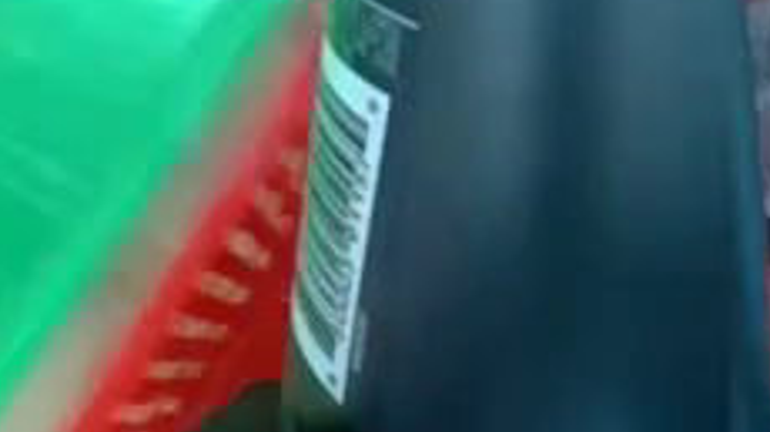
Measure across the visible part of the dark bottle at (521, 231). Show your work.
Real size ≈ 3.1 cm
Opposite edges: (302, 231), (764, 231)
Size in pixels = 764 - 302 = 462 px
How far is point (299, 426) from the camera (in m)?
0.082
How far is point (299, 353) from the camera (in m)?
0.080
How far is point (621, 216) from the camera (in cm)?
6.5
